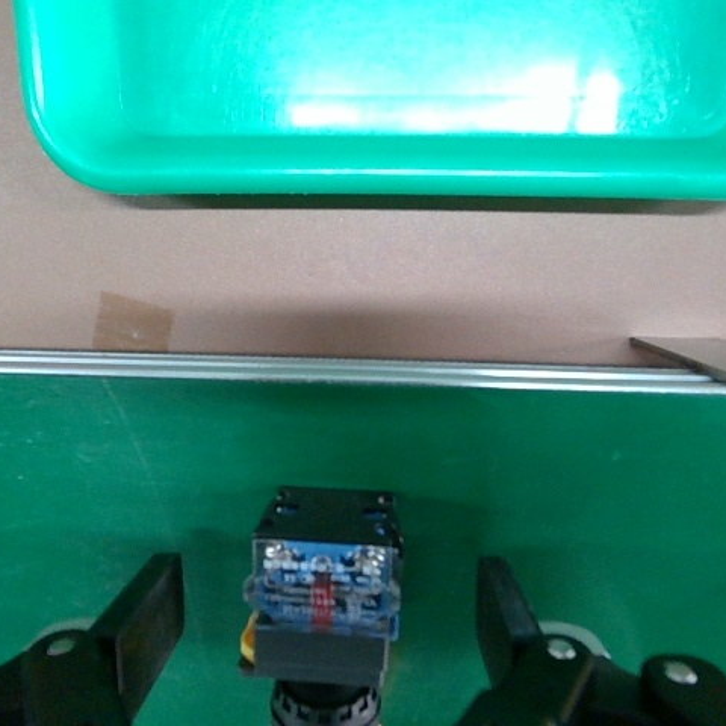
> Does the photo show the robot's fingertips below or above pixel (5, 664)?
above
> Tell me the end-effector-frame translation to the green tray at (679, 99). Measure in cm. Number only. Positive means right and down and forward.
[11.4, -14.5, 4.7]
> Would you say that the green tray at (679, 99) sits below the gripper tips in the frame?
no
